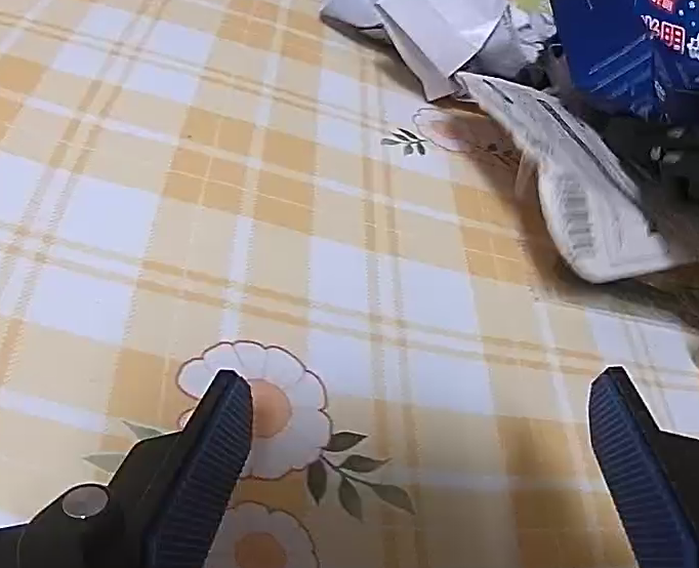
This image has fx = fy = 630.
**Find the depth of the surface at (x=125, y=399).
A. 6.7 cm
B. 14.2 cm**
B

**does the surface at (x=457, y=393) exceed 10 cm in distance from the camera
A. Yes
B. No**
A

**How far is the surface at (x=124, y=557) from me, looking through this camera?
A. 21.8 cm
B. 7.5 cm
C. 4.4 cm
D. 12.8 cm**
B

